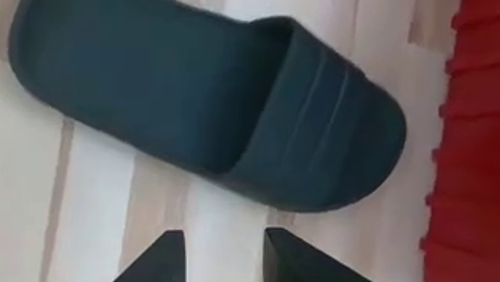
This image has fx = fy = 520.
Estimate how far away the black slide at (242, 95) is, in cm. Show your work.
True span ≈ 23.8 cm
Endpoints: (20, 1), (396, 161)
Span in pixels = √((396 − 20)² + (161 − 1)²) = 409 px
Distance = focal length × true span / span in pixels = 520 × 23.8 / 409 = 30.3 cm
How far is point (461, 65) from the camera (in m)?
0.352
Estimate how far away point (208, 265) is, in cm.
31.8
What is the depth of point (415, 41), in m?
0.356
